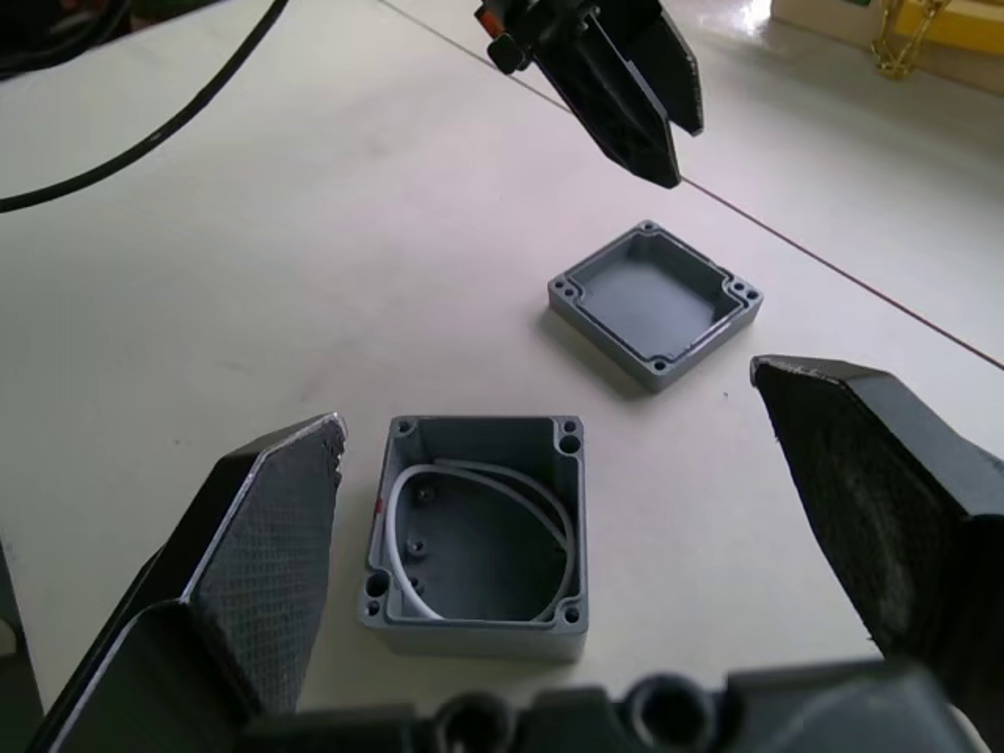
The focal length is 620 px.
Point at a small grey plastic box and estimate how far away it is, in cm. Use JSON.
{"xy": [650, 298], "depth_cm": 30.2}
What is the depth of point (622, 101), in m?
0.215
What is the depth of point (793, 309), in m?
0.298
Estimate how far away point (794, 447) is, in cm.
9.0
